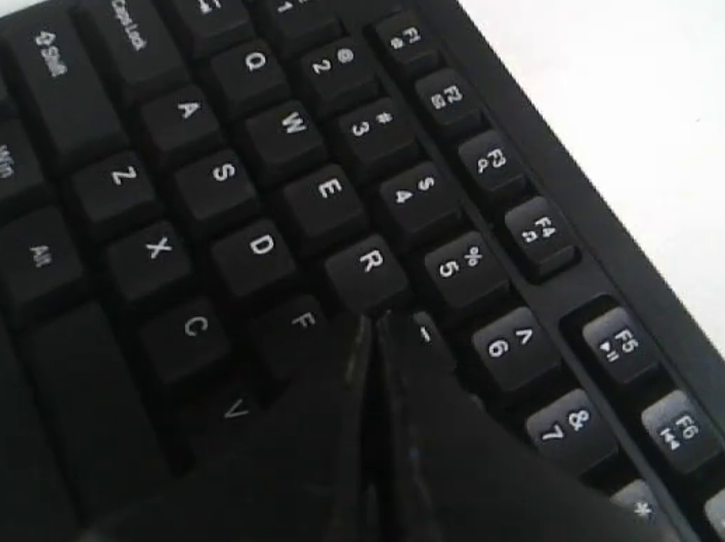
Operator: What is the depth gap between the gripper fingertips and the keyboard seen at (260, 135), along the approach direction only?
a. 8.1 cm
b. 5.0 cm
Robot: b
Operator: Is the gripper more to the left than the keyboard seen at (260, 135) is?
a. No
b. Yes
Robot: a
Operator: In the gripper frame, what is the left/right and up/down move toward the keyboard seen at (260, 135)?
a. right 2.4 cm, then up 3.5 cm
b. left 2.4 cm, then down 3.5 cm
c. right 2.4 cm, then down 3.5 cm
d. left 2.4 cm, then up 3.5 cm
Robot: d
